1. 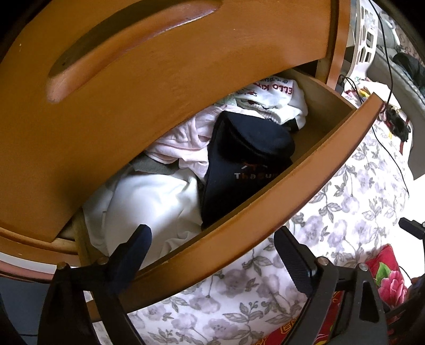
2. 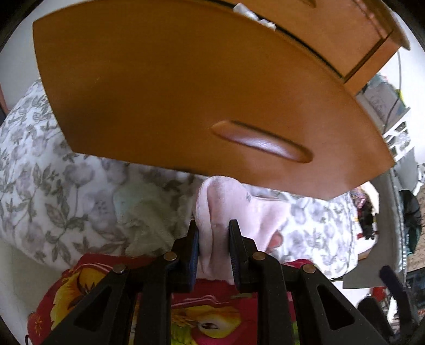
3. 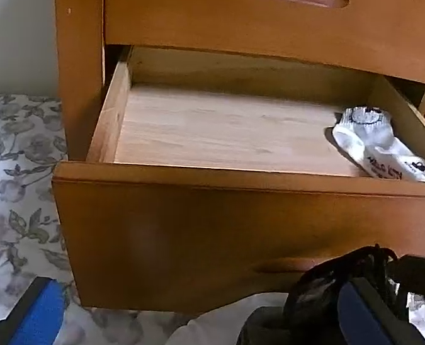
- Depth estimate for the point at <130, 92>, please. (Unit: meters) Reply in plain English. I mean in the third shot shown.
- The depth is 0.473 m.
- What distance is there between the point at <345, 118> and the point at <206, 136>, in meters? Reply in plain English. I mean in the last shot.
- 0.194 m
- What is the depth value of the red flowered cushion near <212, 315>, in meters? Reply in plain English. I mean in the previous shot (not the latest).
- 0.097 m from the camera.
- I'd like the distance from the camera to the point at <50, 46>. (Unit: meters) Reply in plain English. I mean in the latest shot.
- The depth is 0.718 m.
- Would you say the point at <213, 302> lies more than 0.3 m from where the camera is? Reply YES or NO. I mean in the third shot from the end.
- NO
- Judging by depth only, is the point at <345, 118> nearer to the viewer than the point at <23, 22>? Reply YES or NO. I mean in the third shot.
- YES
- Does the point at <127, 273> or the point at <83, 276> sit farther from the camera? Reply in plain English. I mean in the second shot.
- The more distant is the point at <83, 276>.
